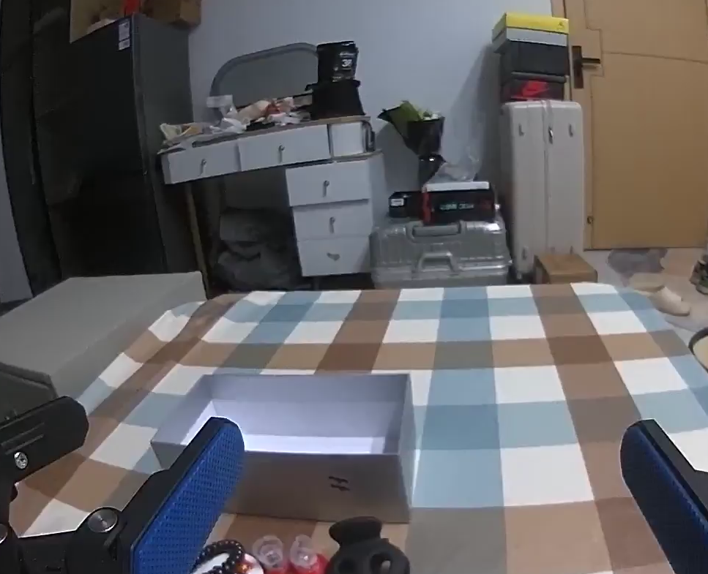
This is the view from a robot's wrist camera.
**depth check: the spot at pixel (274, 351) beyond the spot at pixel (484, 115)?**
no

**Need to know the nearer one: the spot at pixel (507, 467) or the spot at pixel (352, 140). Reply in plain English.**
Looks like the spot at pixel (507, 467).

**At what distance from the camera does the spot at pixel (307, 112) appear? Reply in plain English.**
1.81 m from the camera.

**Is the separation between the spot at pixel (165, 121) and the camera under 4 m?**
yes

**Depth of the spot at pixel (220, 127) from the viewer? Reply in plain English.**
The spot at pixel (220, 127) sits about 1.80 m away.

